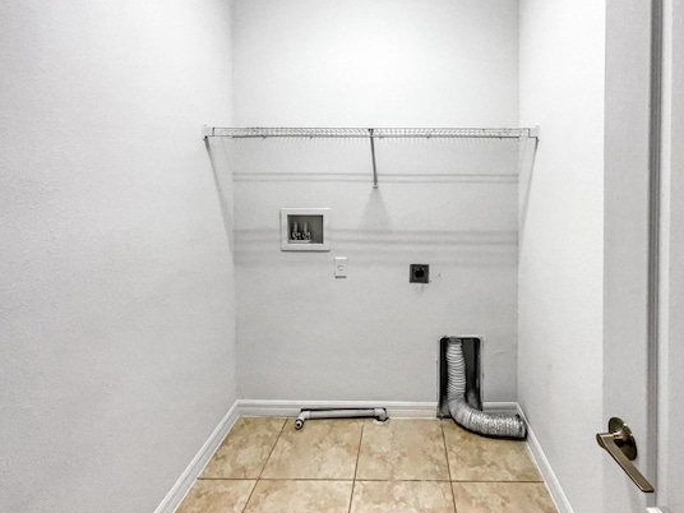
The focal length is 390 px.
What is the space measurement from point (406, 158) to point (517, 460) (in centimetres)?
160

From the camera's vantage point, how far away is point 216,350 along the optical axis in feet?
6.59

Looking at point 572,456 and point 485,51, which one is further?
point 485,51

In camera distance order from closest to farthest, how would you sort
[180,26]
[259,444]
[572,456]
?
1. [572,456]
2. [180,26]
3. [259,444]

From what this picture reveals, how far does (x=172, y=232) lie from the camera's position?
5.19 feet

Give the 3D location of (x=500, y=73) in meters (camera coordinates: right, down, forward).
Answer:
(0.86, -0.99, 2.11)

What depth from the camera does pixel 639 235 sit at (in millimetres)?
552

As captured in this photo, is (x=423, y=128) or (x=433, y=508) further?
(x=423, y=128)

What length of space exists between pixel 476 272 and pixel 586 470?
1090 mm

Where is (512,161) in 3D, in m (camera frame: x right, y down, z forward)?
(0.93, -0.52, 2.12)

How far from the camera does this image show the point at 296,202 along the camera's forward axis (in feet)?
7.29

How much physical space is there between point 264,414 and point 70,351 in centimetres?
141

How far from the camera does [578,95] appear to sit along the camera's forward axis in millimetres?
1353

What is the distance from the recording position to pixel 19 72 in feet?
3.08

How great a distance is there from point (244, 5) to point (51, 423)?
7.08 feet

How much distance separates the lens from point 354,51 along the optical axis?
217 cm

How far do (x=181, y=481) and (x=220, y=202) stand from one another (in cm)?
127

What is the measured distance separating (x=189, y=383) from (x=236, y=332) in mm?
585

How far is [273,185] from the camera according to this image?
2226 mm

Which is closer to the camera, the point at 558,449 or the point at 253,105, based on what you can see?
the point at 558,449

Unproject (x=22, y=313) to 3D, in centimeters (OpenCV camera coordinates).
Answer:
(-74, 13, 94)

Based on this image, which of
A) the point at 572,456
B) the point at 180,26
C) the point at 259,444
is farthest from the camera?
the point at 259,444

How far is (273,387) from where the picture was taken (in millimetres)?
2289
